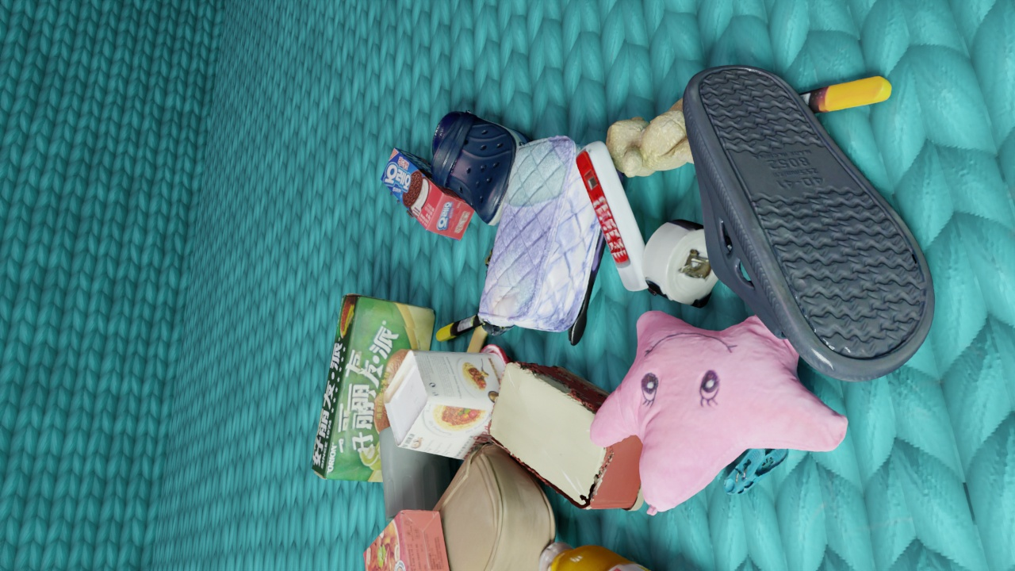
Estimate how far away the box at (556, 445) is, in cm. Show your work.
Edges: (498, 395), (643, 500)
True size ≈ 16.3 cm
Apparent size = √((643 − 498)² + (500 − 395)²) = 179 px
Focal length ≈ 730 px
Depth = focal length × true size ÷ apparent size = 730 × 16.3 ÷ 179 = 66.5 cm
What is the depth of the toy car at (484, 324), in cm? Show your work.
Edges: (488, 251), (509, 330)
True size ≈ 9.3 cm
Apparent size = √((509 − 488)² + (330 − 251)²) = 82 px
Depth = focal length × true size ÷ apparent size = 730 × 9.3 ÷ 82 = 82.8 cm
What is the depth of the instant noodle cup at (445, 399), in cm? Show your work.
Edges: (385, 392), (498, 392)
True size ≈ 12.2 cm
Apparent size = 498 − 385 = 113 px
Depth = focal length × true size ÷ apparent size = 730 × 12.2 ÷ 113 = 78.8 cm
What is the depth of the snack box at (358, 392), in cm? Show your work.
Edges: (389, 300), (352, 481)
True size ≈ 24.5 cm
Apparent size = √((389 − 352)² + (481 − 300)²) = 185 px
Depth = focal length × true size ÷ apparent size = 730 × 24.5 ÷ 185 = 96.7 cm
